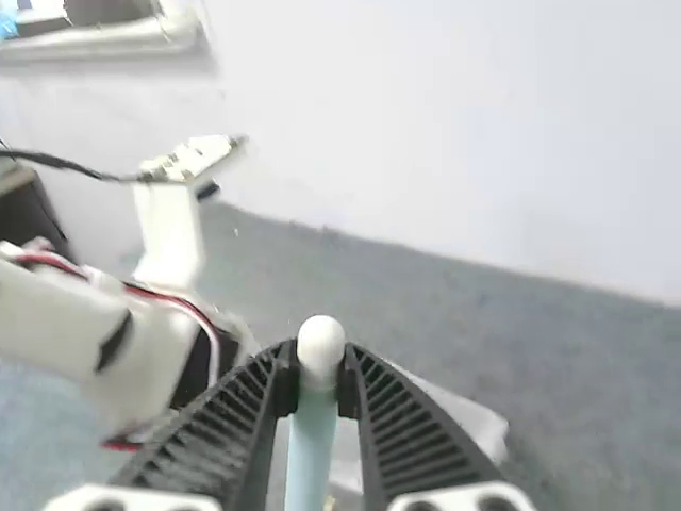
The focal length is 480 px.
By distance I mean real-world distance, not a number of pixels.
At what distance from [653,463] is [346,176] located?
0.394 m

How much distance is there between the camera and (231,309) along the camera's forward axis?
53.3cm

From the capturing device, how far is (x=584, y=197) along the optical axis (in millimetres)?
425

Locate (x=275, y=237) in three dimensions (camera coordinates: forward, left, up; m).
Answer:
(0.630, 0.099, 0.024)

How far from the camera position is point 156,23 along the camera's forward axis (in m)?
0.595

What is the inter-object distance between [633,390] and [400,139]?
30.2 centimetres

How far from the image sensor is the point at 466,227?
0.513 meters

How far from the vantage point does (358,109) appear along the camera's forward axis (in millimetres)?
499

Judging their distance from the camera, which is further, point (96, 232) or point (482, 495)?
point (96, 232)

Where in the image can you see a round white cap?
(320,343)

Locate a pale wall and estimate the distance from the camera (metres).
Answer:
[479,128], 0.438 metres

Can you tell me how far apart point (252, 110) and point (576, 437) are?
18.85 inches

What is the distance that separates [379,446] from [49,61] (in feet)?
2.986

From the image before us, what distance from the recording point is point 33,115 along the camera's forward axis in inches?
35.84

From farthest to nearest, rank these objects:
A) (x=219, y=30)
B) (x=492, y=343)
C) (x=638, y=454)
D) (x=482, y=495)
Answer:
1. (x=219, y=30)
2. (x=492, y=343)
3. (x=638, y=454)
4. (x=482, y=495)

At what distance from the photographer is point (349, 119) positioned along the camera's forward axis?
512 millimetres

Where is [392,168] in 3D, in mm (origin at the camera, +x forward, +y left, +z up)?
(519, -46, 95)

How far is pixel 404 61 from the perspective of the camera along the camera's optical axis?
1.446 feet
